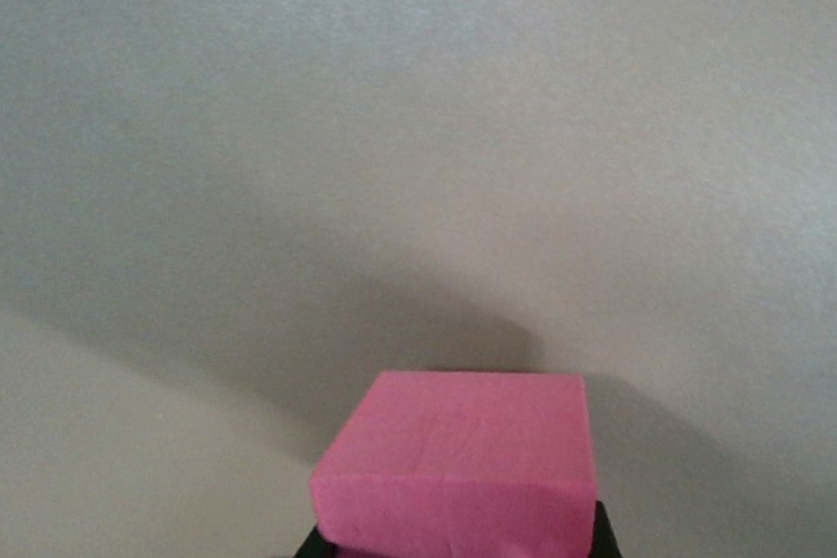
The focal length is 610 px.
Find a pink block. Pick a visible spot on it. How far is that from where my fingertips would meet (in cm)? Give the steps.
Where the fingertips would meet: pixel (467, 548), depth ≈ 16.4 cm
Pink block: pixel (454, 484), depth ≈ 12.7 cm
Forward = object depth − fingertip depth = 12.7 − 16.4 = -3.7 cm
Right of the fingertips ≈ 0.0 cm
Down from the fingertips ≈ -2.7 cm
Total distance = √(forward² + right² + down²) = √((-3.7)² + 0.0² + (-2.7)²) = 4.6 cm
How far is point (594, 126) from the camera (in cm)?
17.7
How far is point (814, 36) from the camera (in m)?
0.164
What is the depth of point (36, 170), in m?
0.197
